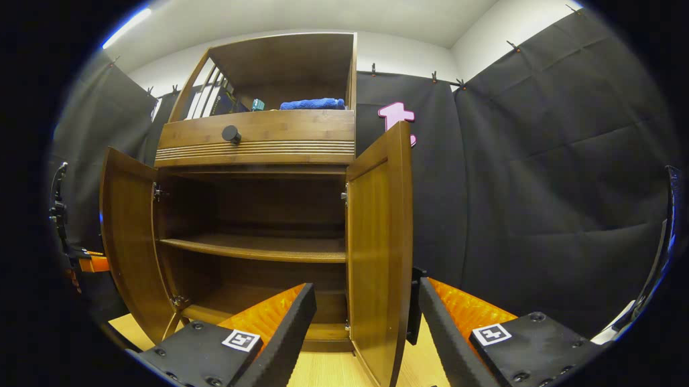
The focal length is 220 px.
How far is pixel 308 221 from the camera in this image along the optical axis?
810 mm

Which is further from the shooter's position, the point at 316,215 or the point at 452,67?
the point at 452,67

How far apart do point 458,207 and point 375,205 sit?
951 millimetres

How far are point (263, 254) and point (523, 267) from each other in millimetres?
984

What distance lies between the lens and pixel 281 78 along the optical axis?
857 mm

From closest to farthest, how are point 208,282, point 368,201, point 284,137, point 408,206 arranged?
point 408,206, point 368,201, point 284,137, point 208,282

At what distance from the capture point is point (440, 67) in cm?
200.5

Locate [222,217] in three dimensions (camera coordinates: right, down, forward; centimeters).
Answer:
(-51.4, 11.2, 79.1)

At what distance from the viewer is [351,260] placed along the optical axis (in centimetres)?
45.1

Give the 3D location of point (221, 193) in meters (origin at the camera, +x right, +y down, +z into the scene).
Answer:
(-0.518, 0.002, 0.797)

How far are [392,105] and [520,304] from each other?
4.436 ft

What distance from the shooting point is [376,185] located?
283 mm

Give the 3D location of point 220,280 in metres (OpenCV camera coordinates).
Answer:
(-0.542, 0.420, 0.746)

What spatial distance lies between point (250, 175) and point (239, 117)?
0.185 meters

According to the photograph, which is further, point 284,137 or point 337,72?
point 337,72

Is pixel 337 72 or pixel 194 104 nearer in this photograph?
pixel 194 104

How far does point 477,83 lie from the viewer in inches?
38.49

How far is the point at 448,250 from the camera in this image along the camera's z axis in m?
1.014

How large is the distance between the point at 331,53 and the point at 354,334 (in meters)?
1.094

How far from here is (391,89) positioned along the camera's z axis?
115.6cm

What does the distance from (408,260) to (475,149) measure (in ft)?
3.665

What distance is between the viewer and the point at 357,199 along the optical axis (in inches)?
15.63

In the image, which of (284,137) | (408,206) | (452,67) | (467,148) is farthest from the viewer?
(452,67)
